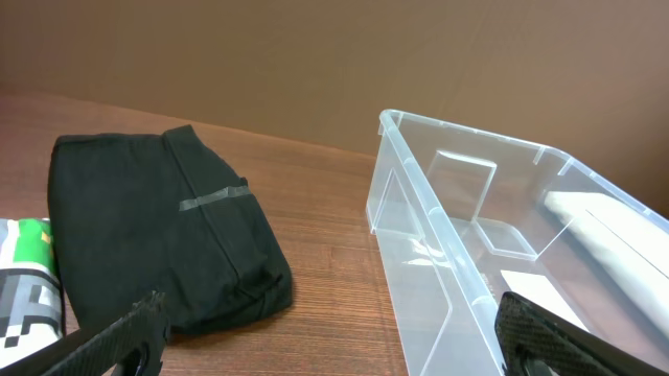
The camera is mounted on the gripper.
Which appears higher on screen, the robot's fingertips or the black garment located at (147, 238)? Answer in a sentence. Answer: The black garment located at (147, 238) is higher in the camera image.
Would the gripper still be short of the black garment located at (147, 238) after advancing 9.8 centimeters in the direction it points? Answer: Yes.
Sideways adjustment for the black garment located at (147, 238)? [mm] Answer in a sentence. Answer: The left-right offset of the black garment located at (147, 238) with respect to the end effector is 154 millimeters left.
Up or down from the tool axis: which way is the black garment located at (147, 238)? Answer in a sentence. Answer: In the gripper frame, pointing straight at the black garment located at (147, 238) requires the gripper to move down.
